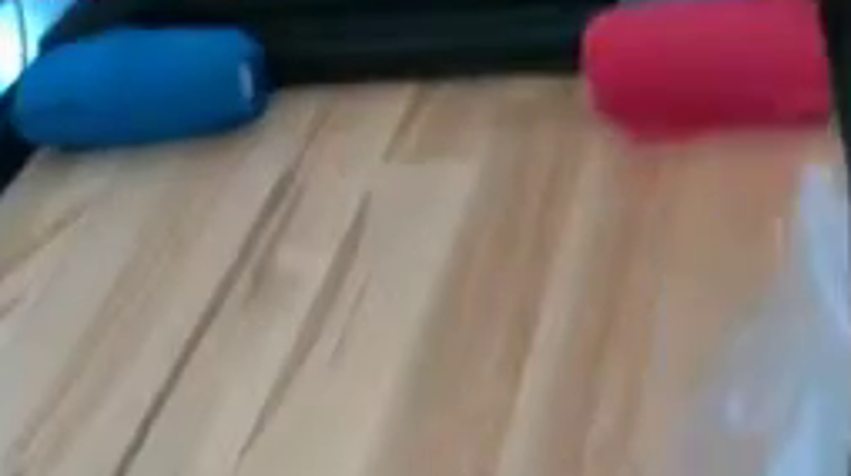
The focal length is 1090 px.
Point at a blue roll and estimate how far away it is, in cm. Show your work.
Pixel: (145, 85)
Edges: (15, 100), (262, 72)
Size in the image = sqrt((262 - 15)^2 + (100 - 72)^2) = 249 px
Physical size ≈ 11.6 cm
Distance = focal length * physical size / size in the image = 1090 * 11.6 / 249 = 50.8 cm
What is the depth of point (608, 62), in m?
0.415
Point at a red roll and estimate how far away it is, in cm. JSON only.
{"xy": [695, 62], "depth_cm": 40.7}
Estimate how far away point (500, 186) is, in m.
0.430
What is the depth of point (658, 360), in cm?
35.0
